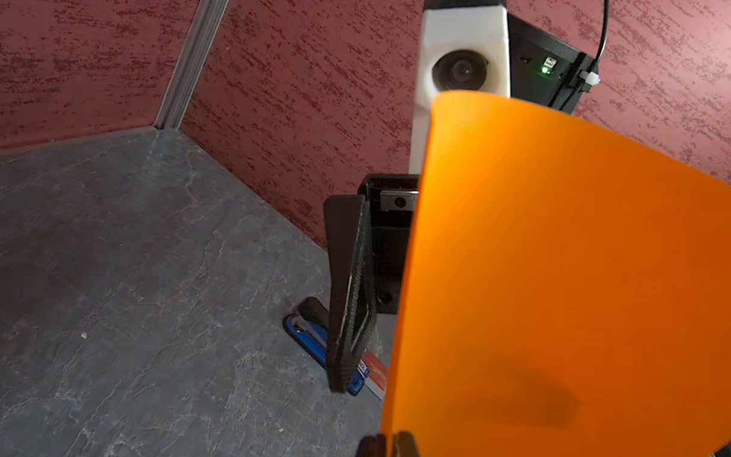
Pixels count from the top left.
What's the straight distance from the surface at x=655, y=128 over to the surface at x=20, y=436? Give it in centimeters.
90.8 cm
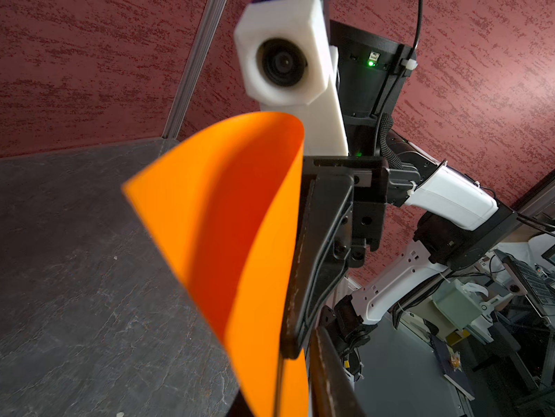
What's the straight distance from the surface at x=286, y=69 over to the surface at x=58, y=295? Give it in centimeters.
47.8 cm
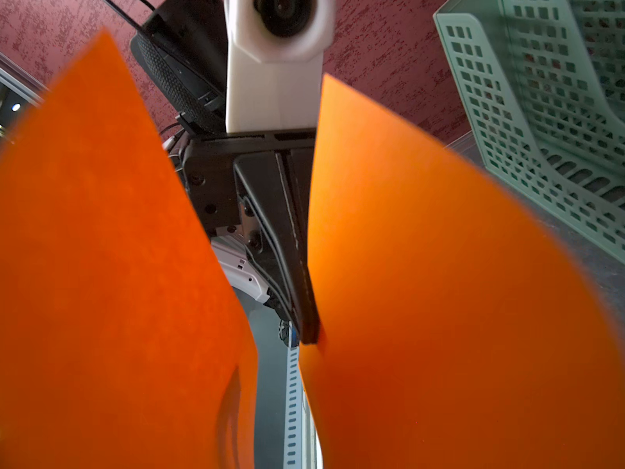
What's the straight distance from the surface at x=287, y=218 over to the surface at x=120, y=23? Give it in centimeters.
61.9 cm
